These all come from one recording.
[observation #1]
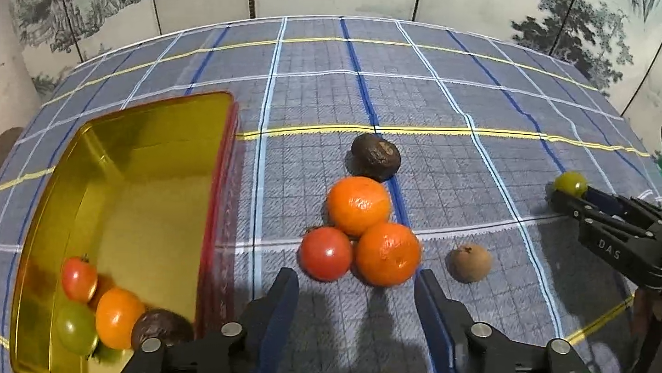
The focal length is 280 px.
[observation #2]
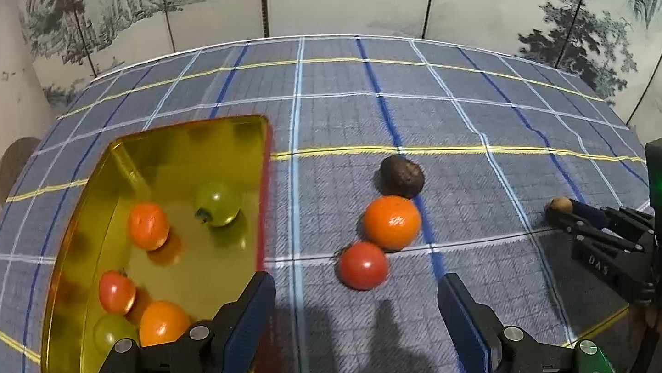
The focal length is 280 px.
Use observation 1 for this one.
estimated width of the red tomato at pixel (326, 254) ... 31 mm.
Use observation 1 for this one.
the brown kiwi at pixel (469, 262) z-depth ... 160 mm.
